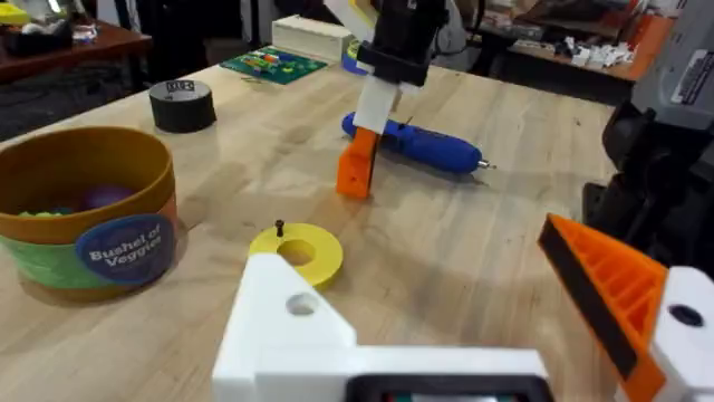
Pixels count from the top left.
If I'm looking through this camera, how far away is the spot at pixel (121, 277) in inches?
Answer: From the lens, the spot at pixel (121, 277) is about 13.0 inches away.
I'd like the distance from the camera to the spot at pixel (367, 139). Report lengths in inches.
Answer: From the lens, the spot at pixel (367, 139) is about 17.6 inches away.
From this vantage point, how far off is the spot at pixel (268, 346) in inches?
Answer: The camera is separated from the spot at pixel (268, 346) by 4.7 inches.
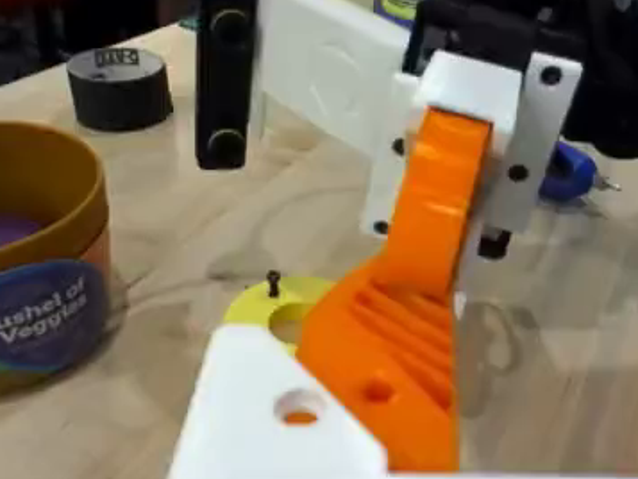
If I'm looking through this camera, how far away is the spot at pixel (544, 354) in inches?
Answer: From the lens, the spot at pixel (544, 354) is about 15.6 inches away.
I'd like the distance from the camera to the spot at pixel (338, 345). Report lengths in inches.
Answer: From the lens, the spot at pixel (338, 345) is about 6.4 inches away.
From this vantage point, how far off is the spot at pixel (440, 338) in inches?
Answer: The camera is separated from the spot at pixel (440, 338) by 6.6 inches.
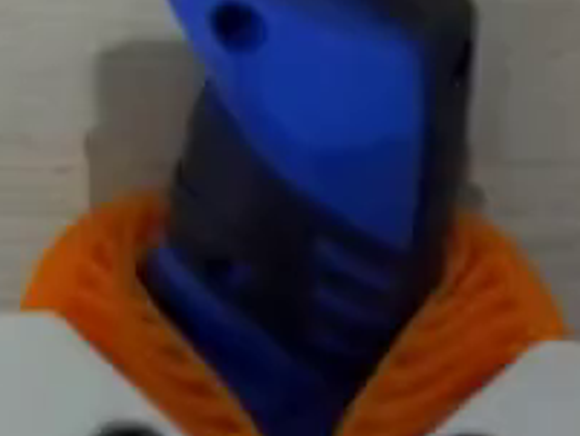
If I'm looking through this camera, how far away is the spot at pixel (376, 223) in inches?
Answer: From the lens, the spot at pixel (376, 223) is about 6.7 inches away.
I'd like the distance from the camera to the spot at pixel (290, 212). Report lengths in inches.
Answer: From the lens, the spot at pixel (290, 212) is about 6.7 inches away.
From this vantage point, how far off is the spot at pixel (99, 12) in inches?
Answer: The camera is separated from the spot at pixel (99, 12) by 7.3 inches.
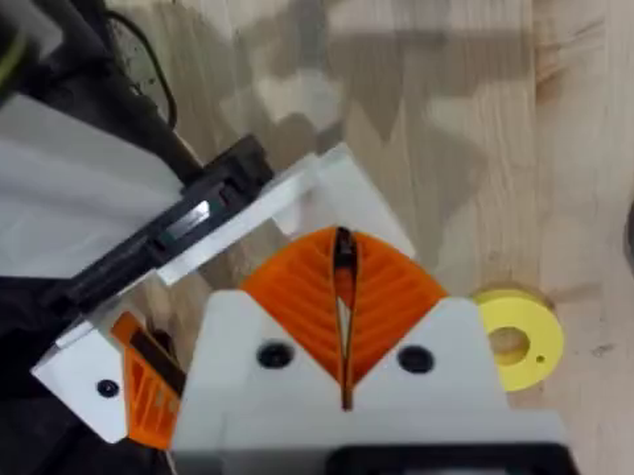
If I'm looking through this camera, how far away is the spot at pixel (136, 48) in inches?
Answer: From the lens, the spot at pixel (136, 48) is about 13.8 inches away.
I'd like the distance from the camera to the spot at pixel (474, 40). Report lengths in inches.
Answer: From the lens, the spot at pixel (474, 40) is about 12.9 inches away.
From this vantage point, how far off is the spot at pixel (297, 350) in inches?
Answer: The camera is separated from the spot at pixel (297, 350) by 5.5 inches.
